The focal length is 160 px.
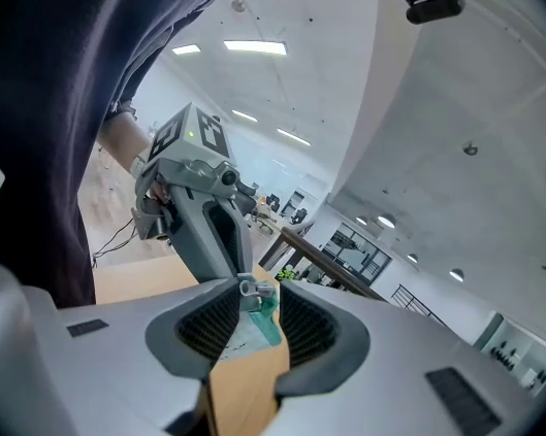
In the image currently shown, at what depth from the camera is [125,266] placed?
353mm

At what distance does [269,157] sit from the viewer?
559.3cm

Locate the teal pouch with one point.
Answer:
(267, 326)

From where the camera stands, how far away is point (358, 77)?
196.0 centimetres

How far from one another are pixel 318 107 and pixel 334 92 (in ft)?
2.827

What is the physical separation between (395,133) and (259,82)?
3865mm

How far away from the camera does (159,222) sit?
0.450 ft

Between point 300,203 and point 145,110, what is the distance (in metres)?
6.168

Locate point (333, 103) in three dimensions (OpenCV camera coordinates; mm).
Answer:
(1477, -2649, 2996)

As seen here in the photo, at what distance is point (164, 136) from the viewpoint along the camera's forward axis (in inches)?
5.25

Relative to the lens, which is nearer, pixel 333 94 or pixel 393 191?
pixel 333 94

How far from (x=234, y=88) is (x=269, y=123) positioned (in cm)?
192.8

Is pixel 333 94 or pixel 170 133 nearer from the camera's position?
pixel 170 133

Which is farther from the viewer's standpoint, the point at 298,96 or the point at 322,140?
the point at 322,140

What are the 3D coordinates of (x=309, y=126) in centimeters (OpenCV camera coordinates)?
(122.4, -298.7, 455.7)

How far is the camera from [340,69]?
6.554ft

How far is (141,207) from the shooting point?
0.128 metres

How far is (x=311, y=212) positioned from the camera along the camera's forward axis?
5.401m
